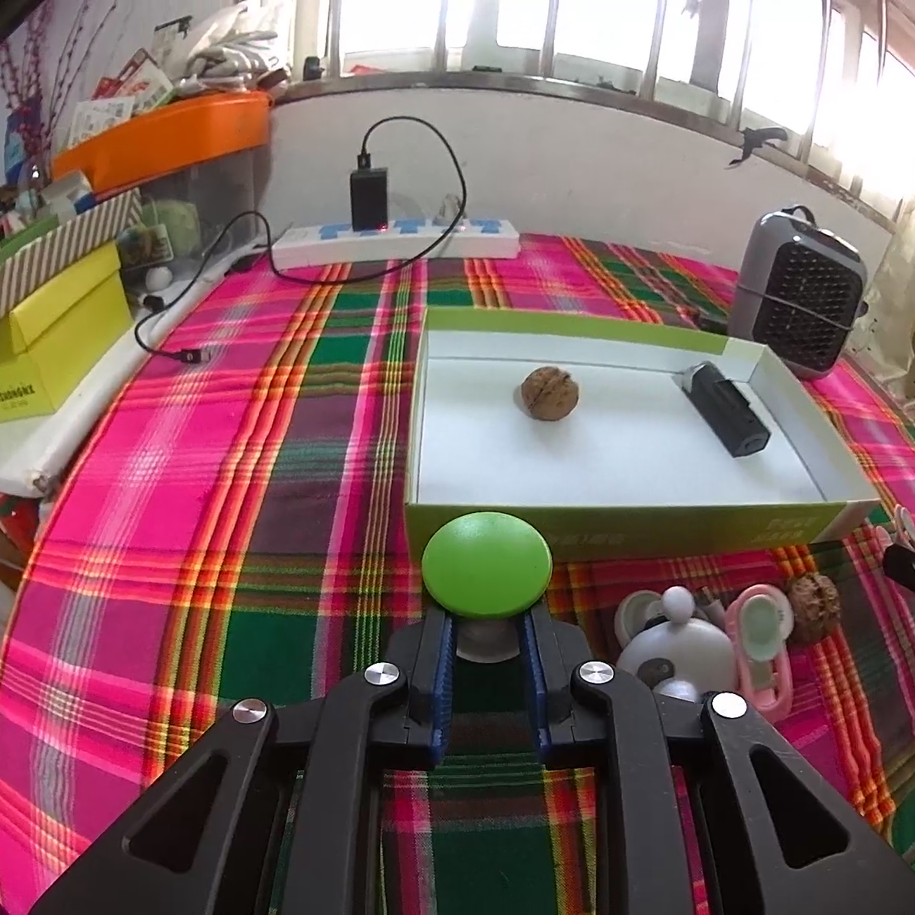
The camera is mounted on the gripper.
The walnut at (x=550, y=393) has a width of 3 centimetres.
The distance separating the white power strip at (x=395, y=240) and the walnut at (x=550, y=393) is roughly 28 centimetres.
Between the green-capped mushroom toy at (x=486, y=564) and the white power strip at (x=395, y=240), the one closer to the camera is the green-capped mushroom toy.
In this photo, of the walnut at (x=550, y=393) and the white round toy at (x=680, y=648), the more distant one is the walnut.
